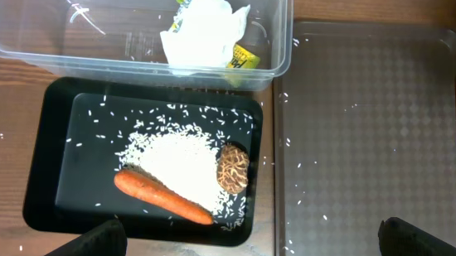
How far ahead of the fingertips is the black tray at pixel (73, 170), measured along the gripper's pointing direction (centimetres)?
~22.9 centimetres

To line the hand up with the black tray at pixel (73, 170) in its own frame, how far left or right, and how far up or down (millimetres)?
left 239 millimetres, down 123 millimetres

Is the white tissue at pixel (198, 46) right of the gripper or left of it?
left

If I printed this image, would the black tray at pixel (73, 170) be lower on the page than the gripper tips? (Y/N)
N

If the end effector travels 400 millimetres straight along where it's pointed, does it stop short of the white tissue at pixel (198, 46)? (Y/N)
N

